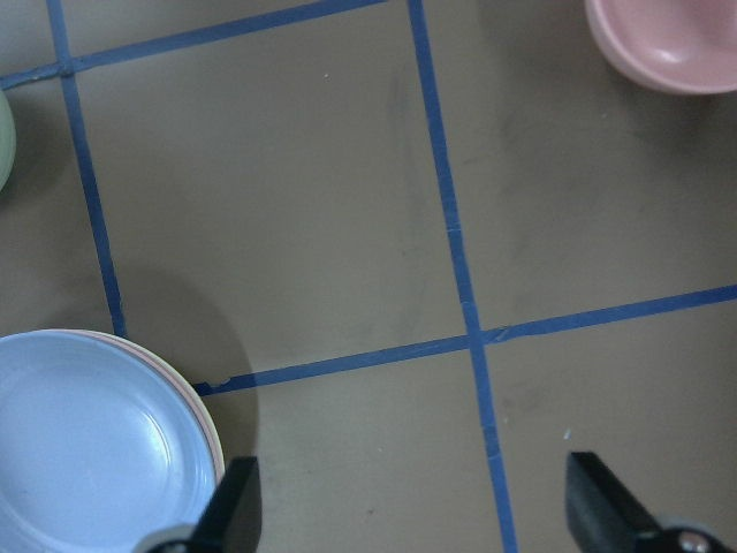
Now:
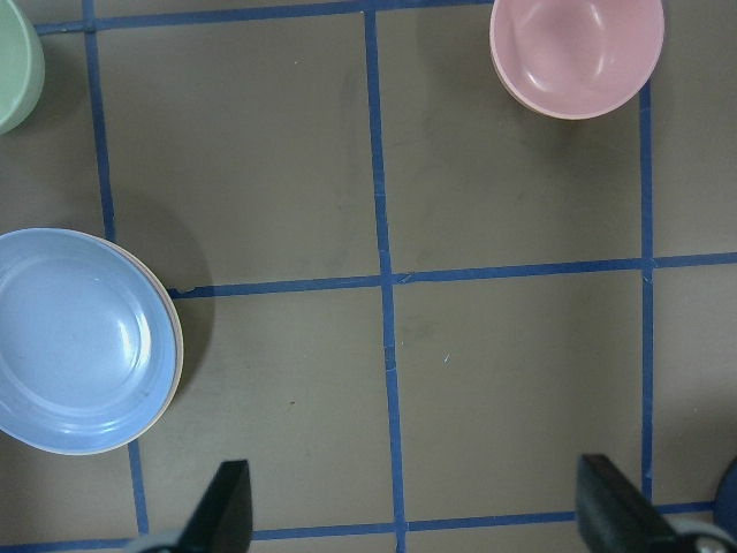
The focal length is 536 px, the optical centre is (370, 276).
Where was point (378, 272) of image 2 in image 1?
[463, 331]
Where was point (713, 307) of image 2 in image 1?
out of view
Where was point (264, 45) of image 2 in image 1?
[282, 60]
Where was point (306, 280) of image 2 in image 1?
[371, 352]
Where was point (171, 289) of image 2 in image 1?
[200, 384]
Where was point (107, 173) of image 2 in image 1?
[106, 247]
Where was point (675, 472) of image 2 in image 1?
out of view
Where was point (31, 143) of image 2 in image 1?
[11, 222]
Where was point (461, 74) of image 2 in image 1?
[542, 59]
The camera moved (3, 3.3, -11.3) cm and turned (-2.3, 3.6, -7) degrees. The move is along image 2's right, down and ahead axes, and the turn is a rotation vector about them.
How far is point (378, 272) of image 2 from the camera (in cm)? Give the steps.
Same point in image 1: (463, 331)
Lens distortion: small
With the camera's turn undone = (463, 331) rotated by (2.3, -3.6, 7) degrees = (422, 318)
Parallax in y = 318 - 272 = 46 px
Pixels from centre = 318 - 276 = 42 px
Depth = (focal length × move down - pixels from centre × move ahead) / parallax = (536 × 3.3 - 42 × (-11.3)) / 46 = (1768.8 - (-474.6)) / 46 = 2243.4 / 46 = 48.8 cm
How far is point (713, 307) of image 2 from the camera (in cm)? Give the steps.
Same point in image 1: out of view, so can't triangulate
Depth by eye ≈ 49.0 cm
